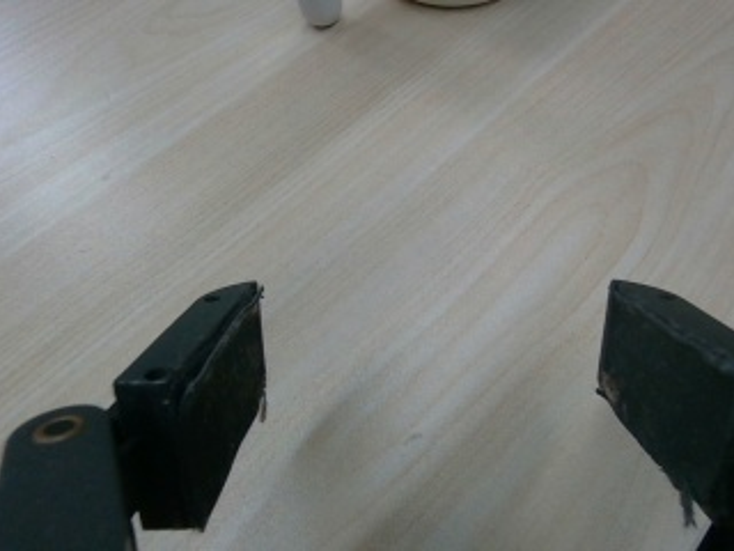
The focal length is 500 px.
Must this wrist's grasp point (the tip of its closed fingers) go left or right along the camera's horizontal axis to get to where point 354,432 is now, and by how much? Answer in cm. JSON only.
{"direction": "left", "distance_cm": 1.9}

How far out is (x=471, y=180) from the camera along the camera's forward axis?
0.157 metres

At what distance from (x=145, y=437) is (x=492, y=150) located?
0.134 m

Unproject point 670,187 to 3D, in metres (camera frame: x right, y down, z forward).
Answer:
(0.093, -0.027, 0.146)

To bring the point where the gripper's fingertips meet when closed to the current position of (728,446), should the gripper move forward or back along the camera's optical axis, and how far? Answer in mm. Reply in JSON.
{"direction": "back", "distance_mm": 49}

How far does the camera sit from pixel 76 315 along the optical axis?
0.491 ft

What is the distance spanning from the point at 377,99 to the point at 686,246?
0.112 metres

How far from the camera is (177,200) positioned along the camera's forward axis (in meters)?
0.168

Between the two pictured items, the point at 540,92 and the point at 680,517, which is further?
the point at 540,92

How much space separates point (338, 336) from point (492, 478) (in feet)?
0.172

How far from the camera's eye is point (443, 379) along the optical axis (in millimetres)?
125

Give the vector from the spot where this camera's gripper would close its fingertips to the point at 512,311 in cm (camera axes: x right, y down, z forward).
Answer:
(2.3, 0.2, 2.0)

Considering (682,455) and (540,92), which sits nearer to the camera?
(682,455)

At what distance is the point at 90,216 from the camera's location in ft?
0.555

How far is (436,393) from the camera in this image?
4.88 inches

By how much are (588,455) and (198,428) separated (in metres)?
0.088

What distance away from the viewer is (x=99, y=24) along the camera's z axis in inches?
8.96

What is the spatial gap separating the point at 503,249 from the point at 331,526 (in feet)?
0.280

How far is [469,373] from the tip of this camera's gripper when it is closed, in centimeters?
2.4

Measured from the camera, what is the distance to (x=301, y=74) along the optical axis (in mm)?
193

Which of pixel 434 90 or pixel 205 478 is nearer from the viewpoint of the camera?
pixel 205 478

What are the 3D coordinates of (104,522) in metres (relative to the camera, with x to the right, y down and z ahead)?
(-0.025, 0.023, 0.048)

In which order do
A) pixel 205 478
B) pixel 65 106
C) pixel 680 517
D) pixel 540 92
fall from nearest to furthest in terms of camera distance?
pixel 205 478 < pixel 680 517 < pixel 540 92 < pixel 65 106

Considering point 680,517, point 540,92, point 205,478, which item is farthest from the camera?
point 540,92

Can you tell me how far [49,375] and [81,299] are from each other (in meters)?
0.023

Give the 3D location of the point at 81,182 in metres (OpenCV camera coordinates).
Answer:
(-0.099, -0.032, 0.178)

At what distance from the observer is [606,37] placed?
0.602ft
